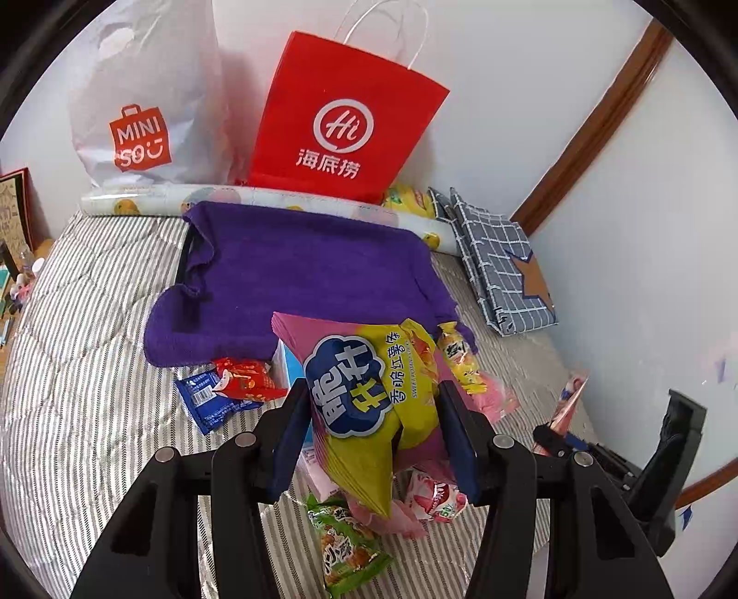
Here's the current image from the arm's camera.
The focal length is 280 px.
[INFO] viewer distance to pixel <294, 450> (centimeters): 8
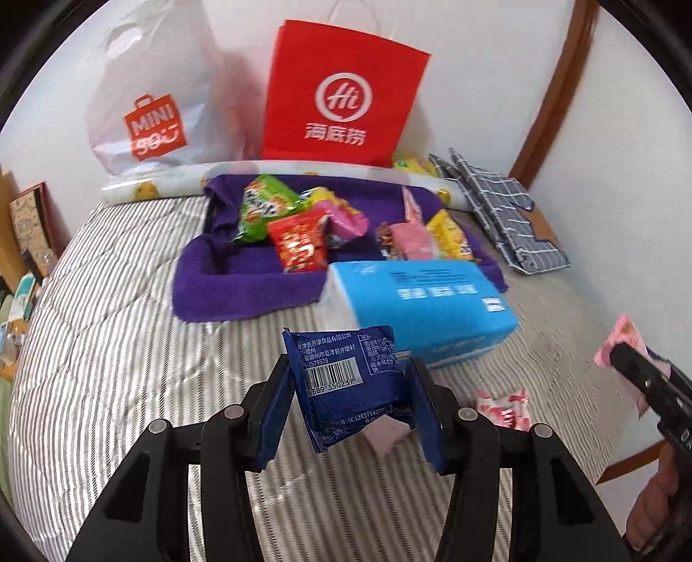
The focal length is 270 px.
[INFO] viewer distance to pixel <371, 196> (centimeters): 40
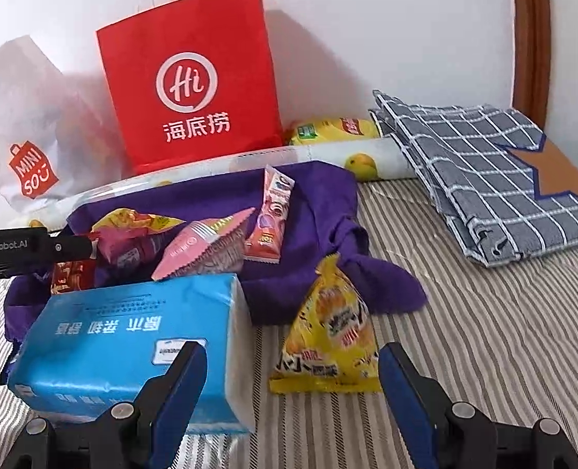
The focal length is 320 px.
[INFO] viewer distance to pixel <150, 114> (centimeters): 40
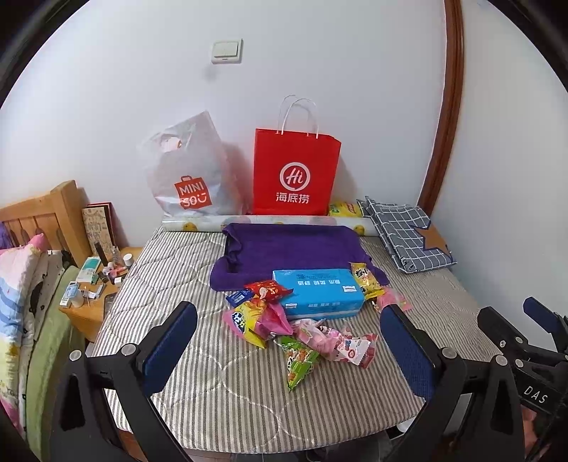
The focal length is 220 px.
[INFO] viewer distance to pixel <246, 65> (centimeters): 48
